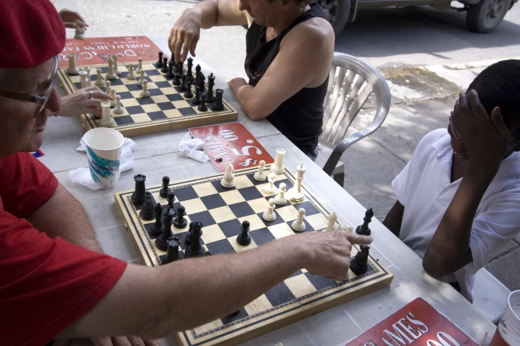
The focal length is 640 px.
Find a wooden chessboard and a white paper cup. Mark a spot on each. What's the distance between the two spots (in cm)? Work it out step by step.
Wooden chessboard: pixel (224, 240), depth: about 109.9 cm
White paper cup: pixel (104, 155), depth: about 114.3 cm
Difference in the image plane: about 26.2 cm
Depth difference = 114.3 - 109.9 = 4.4 cm
Straight-line distance = sqrt(difference in the image plane^2 + depth difference^2) = sqrt(26.2^2 + 4.4^2) = 26.6 cm
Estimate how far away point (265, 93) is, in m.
1.446
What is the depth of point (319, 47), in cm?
141.1
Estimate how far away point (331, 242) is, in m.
1.022
